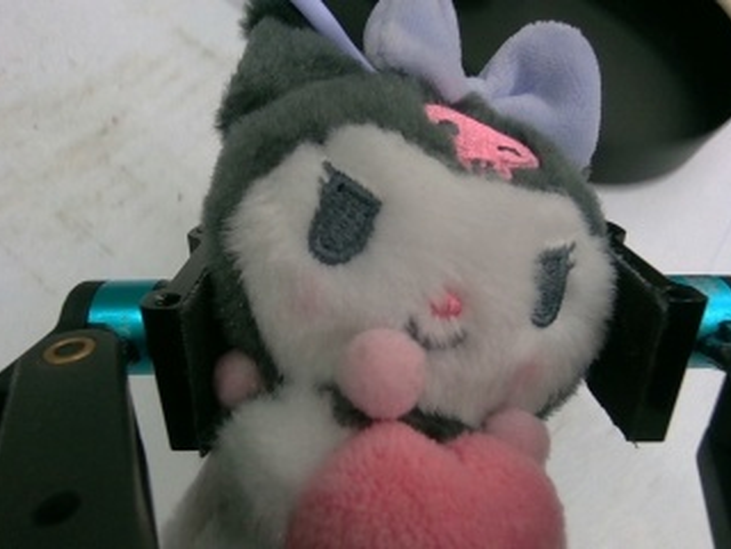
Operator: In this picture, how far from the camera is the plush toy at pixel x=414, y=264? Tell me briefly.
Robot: The plush toy at pixel x=414, y=264 lies at roughly 7.1cm from the camera.
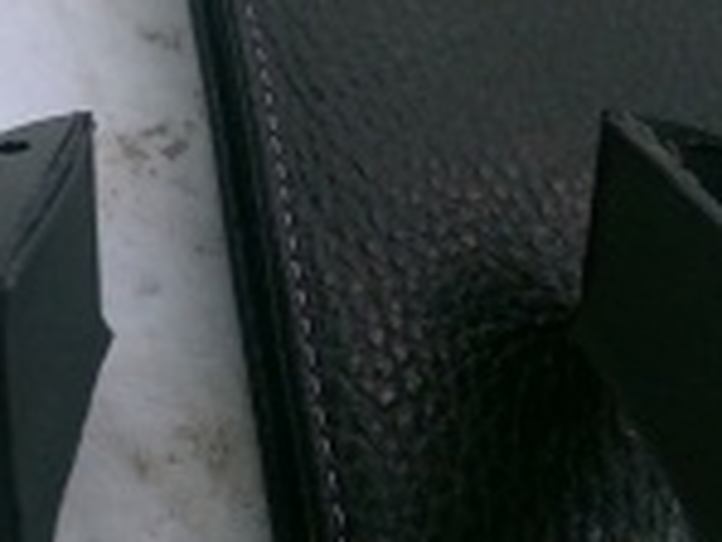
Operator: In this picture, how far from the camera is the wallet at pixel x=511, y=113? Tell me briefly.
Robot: The wallet at pixel x=511, y=113 lies at roughly 12.5cm from the camera.
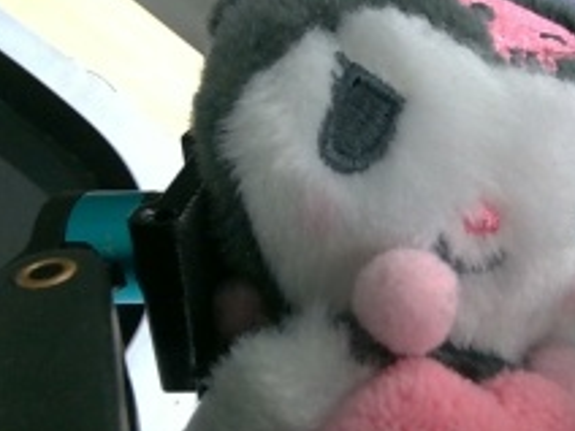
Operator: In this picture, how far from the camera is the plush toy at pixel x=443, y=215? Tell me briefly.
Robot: The plush toy at pixel x=443, y=215 lies at roughly 6.9cm from the camera.
